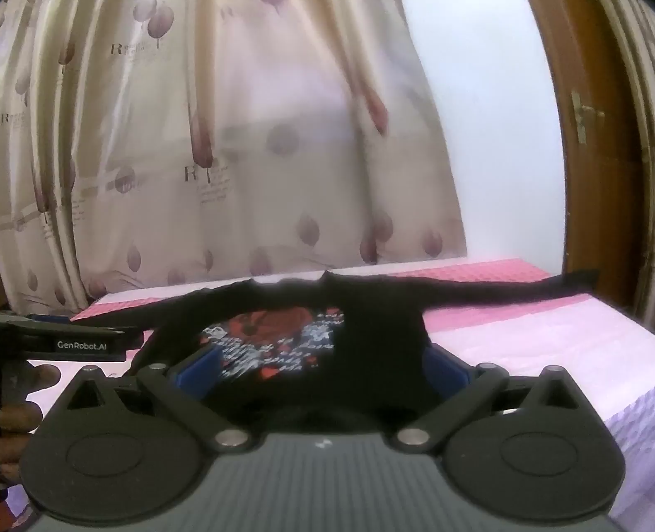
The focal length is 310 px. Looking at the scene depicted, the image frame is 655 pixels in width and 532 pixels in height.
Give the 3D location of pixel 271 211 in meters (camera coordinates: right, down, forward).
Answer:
(-0.132, -0.130, 0.726)

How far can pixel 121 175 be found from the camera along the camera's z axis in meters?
0.681

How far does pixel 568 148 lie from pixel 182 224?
3.747 feet

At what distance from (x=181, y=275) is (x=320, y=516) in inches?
32.02

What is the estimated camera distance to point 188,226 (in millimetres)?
725

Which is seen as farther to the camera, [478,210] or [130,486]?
[478,210]

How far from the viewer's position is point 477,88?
0.671 meters

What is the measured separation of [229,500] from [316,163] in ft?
2.372

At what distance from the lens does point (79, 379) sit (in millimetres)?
66

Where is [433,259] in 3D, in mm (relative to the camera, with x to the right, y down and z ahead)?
(265, -17, 749)

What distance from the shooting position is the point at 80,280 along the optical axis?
27.38 inches

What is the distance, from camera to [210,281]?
2.457 ft

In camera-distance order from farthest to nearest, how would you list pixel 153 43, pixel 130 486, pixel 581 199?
pixel 581 199 > pixel 153 43 > pixel 130 486

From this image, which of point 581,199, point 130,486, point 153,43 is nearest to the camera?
point 130,486

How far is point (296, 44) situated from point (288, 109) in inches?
7.42

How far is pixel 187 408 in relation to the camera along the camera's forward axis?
65 mm

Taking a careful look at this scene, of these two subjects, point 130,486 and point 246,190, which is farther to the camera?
point 246,190

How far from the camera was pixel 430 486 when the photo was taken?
0.041 m

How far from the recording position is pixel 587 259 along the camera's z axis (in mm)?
753

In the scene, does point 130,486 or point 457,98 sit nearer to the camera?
point 130,486

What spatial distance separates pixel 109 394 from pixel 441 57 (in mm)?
917

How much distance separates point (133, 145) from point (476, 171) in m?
0.910

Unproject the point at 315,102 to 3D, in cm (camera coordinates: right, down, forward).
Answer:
(-2.9, -39.3, 67.1)
